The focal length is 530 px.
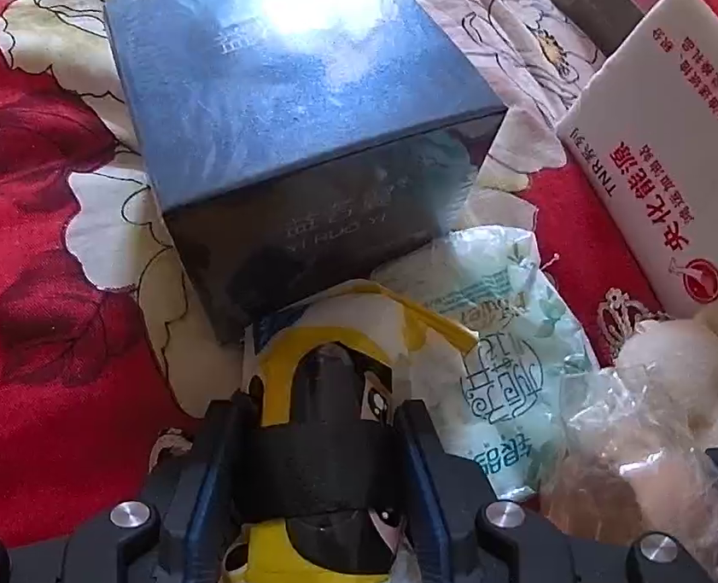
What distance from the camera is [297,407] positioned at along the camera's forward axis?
0.356 feet

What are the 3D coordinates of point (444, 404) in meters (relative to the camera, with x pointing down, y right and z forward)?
(0.028, 0.022, 0.129)

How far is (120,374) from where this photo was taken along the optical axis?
5.03 inches

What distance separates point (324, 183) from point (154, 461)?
8.2cm

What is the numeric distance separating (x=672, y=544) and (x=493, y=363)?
0.071 meters

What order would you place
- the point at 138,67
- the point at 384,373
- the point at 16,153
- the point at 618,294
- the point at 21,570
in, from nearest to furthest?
the point at 21,570, the point at 138,67, the point at 384,373, the point at 16,153, the point at 618,294

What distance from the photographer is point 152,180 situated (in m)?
0.086

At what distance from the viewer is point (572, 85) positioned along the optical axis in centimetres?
20.8

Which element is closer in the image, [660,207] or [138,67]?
[138,67]

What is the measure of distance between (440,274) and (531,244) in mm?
33

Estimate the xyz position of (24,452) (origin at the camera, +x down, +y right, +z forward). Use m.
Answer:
(0.043, -0.086, 0.112)

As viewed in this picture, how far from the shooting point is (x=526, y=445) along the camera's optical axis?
0.421 ft

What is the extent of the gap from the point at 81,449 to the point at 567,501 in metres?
0.122

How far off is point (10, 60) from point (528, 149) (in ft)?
0.637

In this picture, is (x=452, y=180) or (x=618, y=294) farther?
(x=618, y=294)

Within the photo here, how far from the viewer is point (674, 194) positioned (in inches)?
5.94

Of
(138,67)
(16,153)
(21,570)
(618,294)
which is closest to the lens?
(21,570)

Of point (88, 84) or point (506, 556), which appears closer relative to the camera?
point (506, 556)

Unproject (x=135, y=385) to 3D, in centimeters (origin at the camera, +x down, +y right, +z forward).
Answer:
(2.5, -5.9, 12.8)

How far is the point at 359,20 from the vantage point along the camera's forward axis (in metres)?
0.109

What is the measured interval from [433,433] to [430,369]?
0.028 meters

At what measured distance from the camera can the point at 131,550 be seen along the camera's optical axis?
0.069 metres

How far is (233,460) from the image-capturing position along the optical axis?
0.331ft
